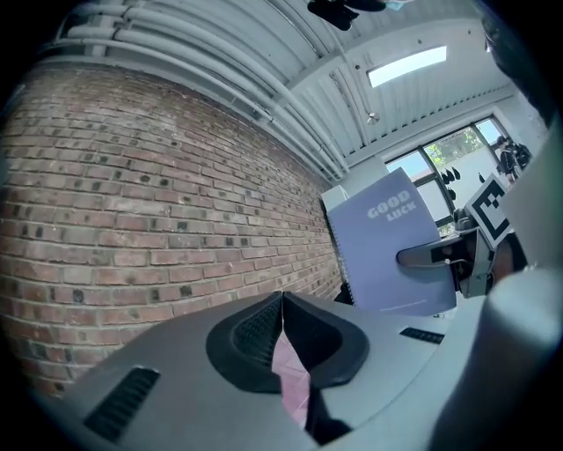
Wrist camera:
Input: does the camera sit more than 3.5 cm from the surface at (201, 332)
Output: Yes
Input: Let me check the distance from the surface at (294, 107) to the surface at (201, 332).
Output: 156.2 cm
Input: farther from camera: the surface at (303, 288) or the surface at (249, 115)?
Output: The surface at (249, 115)
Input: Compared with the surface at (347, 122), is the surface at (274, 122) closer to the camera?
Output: Yes
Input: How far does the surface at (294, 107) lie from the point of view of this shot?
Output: 102.2 cm
